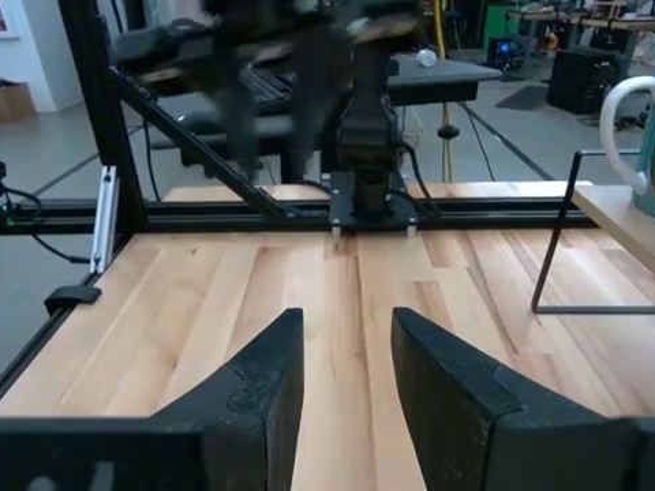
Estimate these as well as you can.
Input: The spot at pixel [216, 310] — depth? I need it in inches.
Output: Roughly 19.6 in.
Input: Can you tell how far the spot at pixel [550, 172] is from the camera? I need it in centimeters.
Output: I'd estimate 302.9 cm.
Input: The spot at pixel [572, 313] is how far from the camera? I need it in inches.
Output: That's 19.1 in.
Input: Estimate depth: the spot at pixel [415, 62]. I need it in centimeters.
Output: Roughly 110.7 cm.
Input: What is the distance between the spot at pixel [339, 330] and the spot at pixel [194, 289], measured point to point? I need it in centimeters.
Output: My estimate is 18.9 cm.
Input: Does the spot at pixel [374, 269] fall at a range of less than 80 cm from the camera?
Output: Yes.
